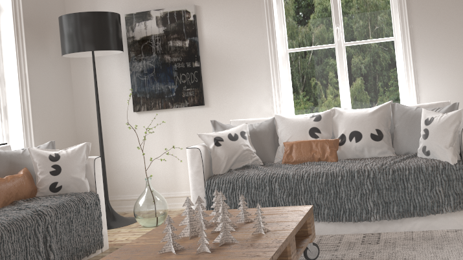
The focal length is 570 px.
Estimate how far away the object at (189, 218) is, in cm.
276.0
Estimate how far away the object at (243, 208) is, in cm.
294.7
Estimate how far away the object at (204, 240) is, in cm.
245.3
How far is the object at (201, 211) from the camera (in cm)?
293.1
